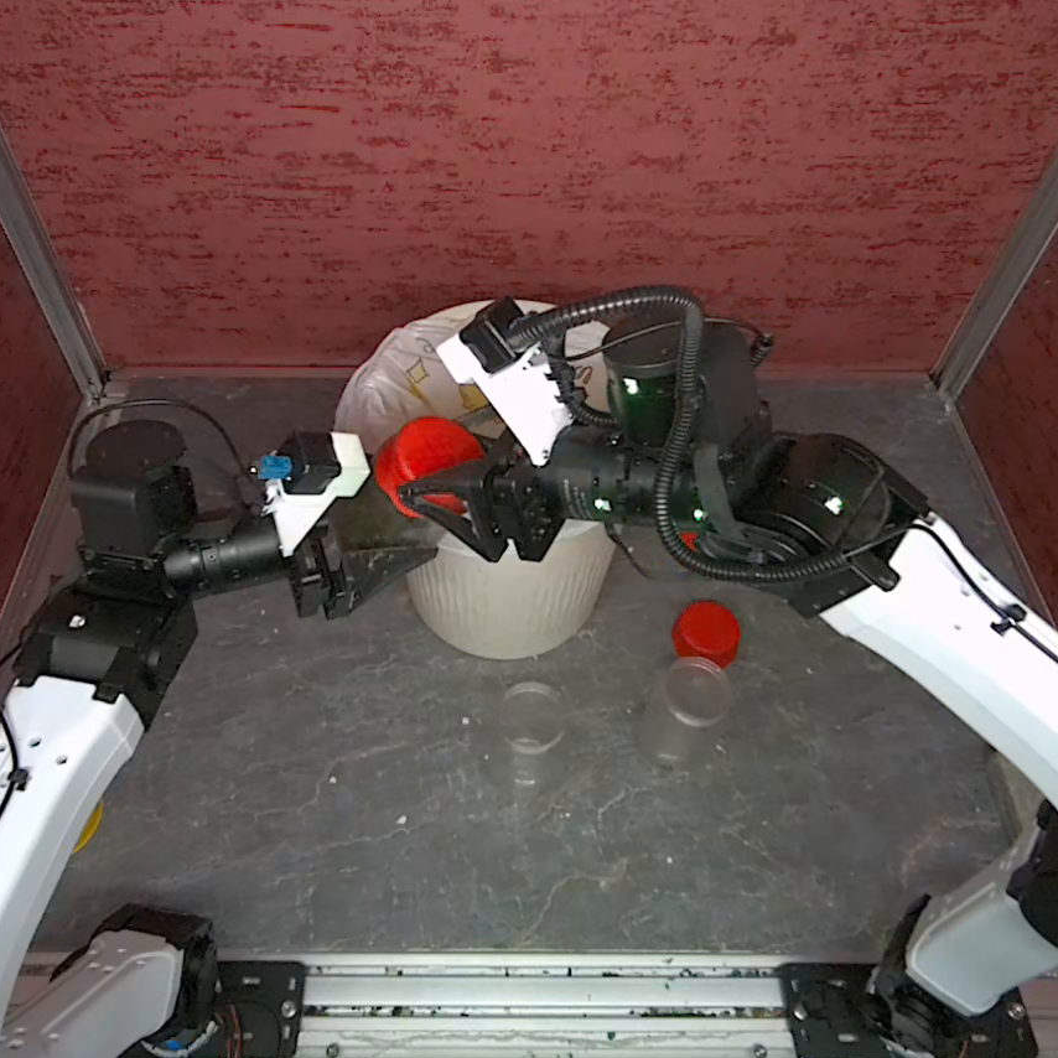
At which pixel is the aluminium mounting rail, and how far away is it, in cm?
(366, 1012), 76.7 cm
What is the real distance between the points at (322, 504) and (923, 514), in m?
0.34
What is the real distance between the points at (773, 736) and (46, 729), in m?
0.70
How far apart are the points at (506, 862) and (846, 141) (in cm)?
83.9
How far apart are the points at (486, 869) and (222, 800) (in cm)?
26.4
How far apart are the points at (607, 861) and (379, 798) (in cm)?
22.5
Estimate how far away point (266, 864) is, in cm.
83.4
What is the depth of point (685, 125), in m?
0.98
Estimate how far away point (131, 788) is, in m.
0.88
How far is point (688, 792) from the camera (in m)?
0.88
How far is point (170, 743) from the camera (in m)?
0.91
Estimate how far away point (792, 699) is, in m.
0.95
